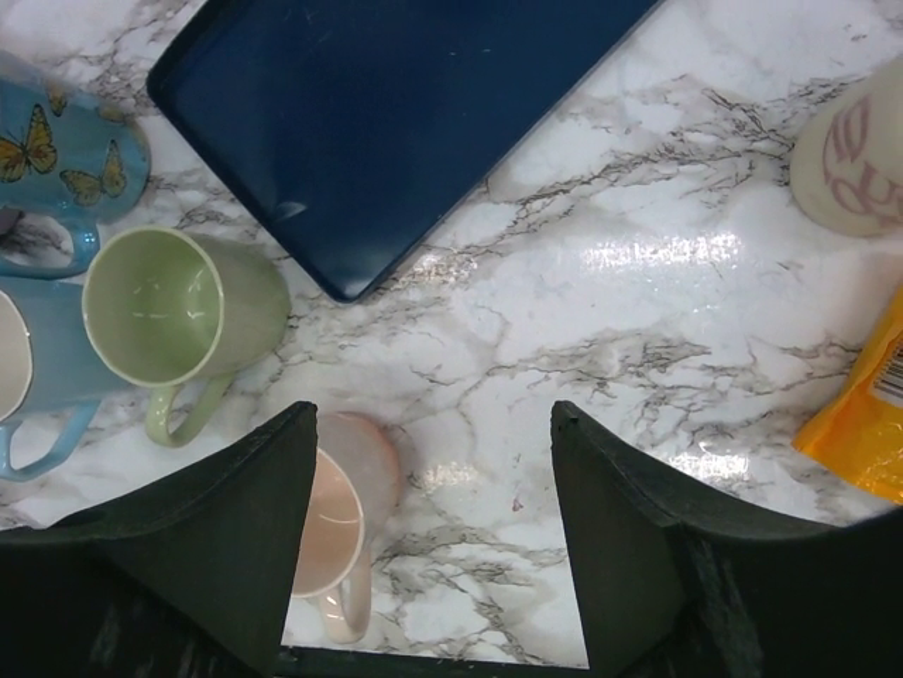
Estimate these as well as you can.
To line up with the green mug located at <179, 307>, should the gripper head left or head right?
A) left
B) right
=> A)
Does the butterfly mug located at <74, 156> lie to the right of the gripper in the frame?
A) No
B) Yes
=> A)
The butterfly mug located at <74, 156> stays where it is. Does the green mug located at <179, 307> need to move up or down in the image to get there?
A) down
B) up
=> B)
